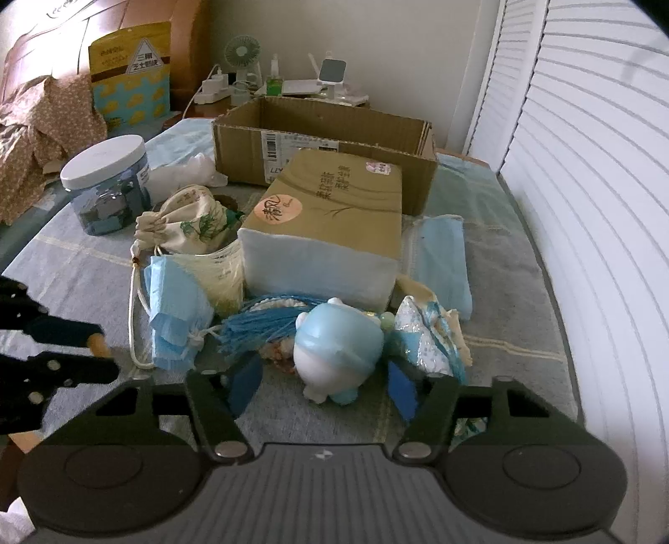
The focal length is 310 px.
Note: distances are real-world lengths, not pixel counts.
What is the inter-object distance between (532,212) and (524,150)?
0.386 feet

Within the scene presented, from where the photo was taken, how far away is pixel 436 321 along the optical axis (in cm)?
17.0

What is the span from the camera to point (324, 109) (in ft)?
1.168

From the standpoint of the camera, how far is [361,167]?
236 millimetres

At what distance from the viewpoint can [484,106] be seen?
0.693 meters

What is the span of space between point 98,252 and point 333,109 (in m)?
0.321

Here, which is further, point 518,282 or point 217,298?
point 518,282

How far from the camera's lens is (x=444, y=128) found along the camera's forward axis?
2.852ft

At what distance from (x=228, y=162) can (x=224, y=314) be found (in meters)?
0.186

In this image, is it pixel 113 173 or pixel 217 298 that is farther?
pixel 113 173

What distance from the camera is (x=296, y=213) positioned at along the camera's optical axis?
0.184 meters

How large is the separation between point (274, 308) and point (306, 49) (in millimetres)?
965

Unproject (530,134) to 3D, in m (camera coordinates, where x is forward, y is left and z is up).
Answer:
(0.346, -0.306, 0.227)

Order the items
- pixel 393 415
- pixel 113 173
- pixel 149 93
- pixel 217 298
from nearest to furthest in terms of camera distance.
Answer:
pixel 393 415
pixel 217 298
pixel 113 173
pixel 149 93

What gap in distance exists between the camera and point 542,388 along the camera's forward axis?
0.174 m

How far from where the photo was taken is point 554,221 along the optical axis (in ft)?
0.906

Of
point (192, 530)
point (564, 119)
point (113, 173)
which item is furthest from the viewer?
point (564, 119)

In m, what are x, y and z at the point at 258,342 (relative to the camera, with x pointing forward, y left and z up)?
(0.173, 0.037, -0.031)

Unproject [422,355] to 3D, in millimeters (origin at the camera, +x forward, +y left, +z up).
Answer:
(143, -47, -32)

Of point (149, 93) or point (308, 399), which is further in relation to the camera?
point (149, 93)

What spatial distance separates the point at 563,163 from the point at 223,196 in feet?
1.230

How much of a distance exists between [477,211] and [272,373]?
0.282 metres

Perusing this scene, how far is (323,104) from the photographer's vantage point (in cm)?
35.2
